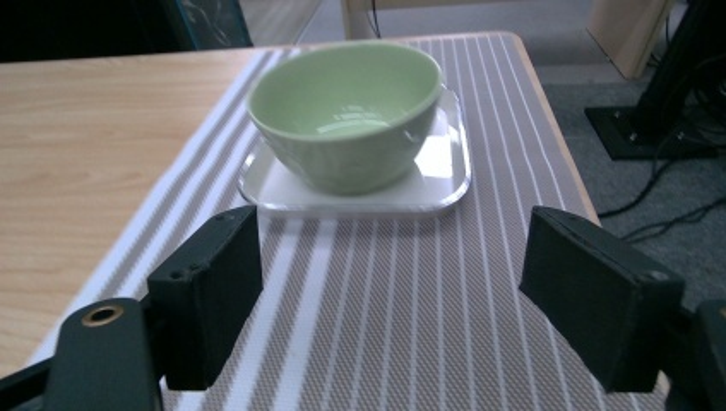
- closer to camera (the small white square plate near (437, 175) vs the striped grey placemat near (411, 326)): The striped grey placemat.
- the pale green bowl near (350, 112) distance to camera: 11.4 inches.
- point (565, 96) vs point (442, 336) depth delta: 51.7 inches.
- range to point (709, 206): 40.9 inches.
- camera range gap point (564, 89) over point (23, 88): 41.8 inches.
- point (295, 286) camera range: 8.3 inches.
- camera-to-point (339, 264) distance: 8.6 inches.
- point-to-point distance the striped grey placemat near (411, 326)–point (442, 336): 0.6 inches.
